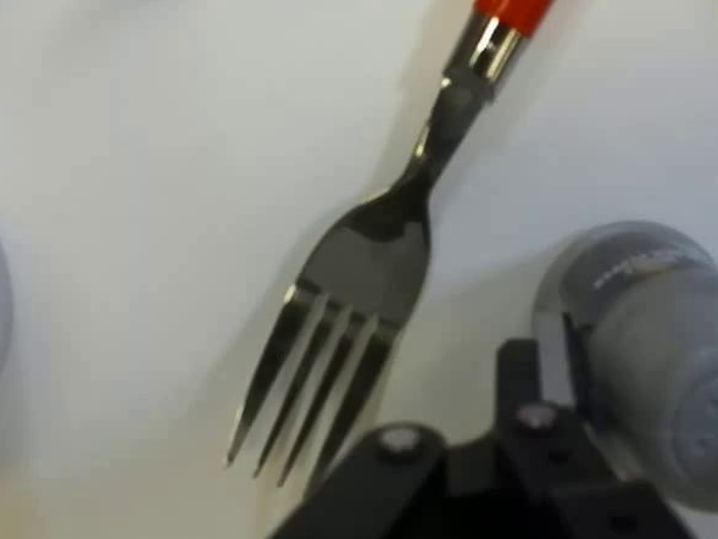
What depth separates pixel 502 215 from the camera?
0.195 meters

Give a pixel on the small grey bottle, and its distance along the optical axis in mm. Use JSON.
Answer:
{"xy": [702, 394], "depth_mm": 126}

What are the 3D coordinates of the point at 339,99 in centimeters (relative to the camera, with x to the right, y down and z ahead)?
(-0.4, -3.6, 19.6)

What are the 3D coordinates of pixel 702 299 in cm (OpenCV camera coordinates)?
(5.5, 0.5, 13.7)

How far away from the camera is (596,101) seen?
0.188 meters

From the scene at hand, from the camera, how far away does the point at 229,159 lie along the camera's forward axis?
20.1 cm

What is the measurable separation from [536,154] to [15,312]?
119 mm

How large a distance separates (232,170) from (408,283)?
1.77 inches

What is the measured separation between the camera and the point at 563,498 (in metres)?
0.100

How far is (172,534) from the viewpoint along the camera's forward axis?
218mm

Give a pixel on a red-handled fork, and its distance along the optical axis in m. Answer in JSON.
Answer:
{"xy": [387, 255], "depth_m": 0.197}

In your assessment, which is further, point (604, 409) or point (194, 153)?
point (194, 153)

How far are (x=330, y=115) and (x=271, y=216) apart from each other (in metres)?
0.026

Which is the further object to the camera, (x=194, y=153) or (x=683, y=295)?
(x=194, y=153)

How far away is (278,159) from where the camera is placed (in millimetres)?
200

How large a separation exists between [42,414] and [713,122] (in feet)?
0.535

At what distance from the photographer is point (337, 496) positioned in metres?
0.109

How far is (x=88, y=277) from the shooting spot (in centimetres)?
21.0

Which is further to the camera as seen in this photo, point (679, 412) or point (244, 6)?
point (244, 6)
